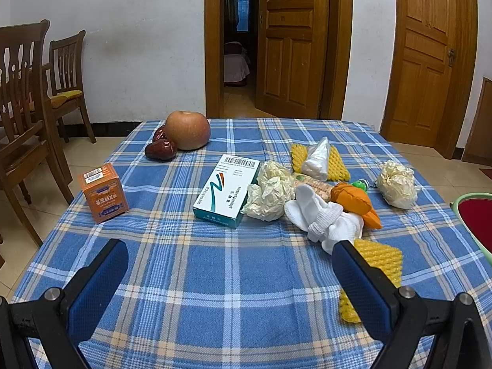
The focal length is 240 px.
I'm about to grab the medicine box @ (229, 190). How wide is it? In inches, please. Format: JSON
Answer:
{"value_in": 2.0}
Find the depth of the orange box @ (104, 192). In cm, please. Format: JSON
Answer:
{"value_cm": 23.8}
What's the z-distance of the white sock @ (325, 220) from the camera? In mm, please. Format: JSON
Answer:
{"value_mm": 207}
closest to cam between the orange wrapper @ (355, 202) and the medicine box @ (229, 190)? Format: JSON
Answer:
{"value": "orange wrapper"}
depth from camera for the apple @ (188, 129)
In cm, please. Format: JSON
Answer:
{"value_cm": 37.3}
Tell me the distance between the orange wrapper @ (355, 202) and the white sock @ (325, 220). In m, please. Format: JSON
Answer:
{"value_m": 0.036}
